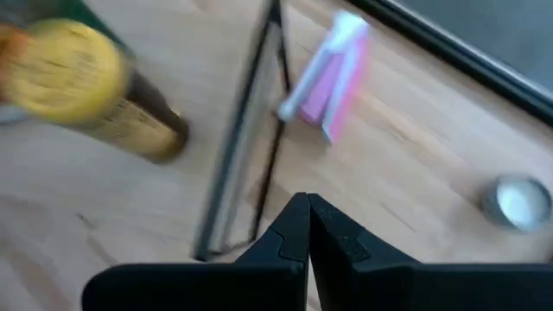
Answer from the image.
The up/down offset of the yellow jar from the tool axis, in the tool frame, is 3.9 cm up.
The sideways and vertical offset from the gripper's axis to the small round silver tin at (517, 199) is 25.5 cm right and 9.9 cm down.
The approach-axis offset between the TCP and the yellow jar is 11.5 cm.
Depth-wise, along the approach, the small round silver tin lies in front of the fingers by 18.0 cm.
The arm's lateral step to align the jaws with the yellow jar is 16.0 cm left.
